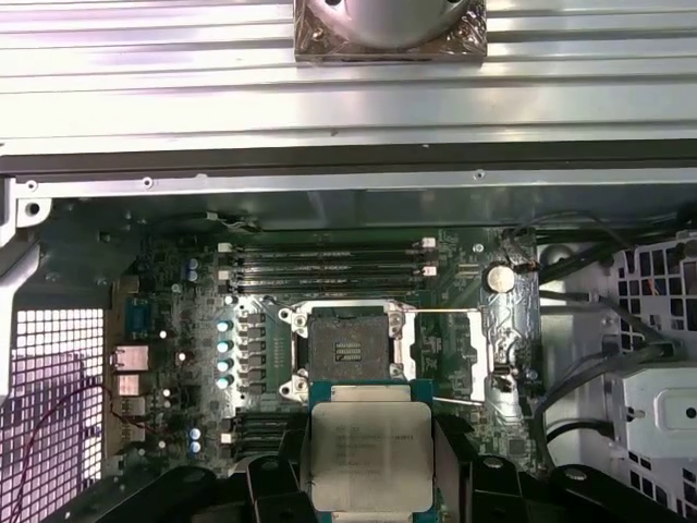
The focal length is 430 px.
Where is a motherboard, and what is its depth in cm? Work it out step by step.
Location: (241, 316)
Edge pixels: (112, 350), (541, 352)
Size in the image = √((541 - 112)² + (352 - 350)²) = 429 px
Actual size ≈ 30.4 cm
Depth = focal length × actual size / size in the image = 430 × 30.4 / 429 = 30.5 cm
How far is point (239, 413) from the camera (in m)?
0.316
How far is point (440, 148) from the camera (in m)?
0.178
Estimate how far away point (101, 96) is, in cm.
35.3
